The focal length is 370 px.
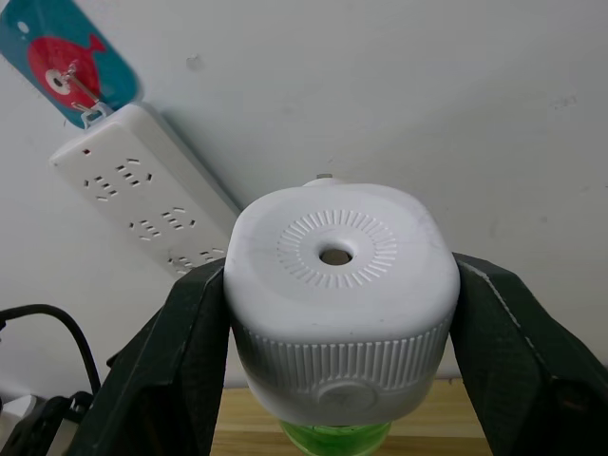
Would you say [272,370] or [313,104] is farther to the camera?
[313,104]

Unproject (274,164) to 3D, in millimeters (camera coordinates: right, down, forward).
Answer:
(-20, -40, 240)

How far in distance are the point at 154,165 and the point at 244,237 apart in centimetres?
14.0

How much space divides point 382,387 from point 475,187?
0.183m

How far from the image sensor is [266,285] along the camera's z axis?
0.264ft

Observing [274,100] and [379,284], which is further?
[274,100]

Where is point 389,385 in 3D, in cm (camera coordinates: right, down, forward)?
(1.8, 3.4, 8.0)

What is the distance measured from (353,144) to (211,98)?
3.43 inches

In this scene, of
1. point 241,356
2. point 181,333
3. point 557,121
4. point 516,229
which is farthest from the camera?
point 516,229

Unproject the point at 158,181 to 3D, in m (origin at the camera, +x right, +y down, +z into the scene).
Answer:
(-0.086, -0.027, 0.217)

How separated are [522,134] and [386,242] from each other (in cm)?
15.5

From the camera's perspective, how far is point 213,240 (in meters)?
0.247

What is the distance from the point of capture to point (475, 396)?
0.256 ft

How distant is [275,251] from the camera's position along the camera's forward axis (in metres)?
0.090

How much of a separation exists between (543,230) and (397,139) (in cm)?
11.9

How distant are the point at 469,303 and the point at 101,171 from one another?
8.23 inches

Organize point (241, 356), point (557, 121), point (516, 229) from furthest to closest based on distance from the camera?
point (516, 229) → point (557, 121) → point (241, 356)

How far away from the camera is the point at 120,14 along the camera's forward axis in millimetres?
187

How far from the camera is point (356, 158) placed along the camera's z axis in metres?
0.226

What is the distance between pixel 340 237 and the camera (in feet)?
0.314

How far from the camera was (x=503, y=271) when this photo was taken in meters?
0.080

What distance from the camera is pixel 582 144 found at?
19.5 cm

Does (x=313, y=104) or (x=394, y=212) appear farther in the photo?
(x=313, y=104)
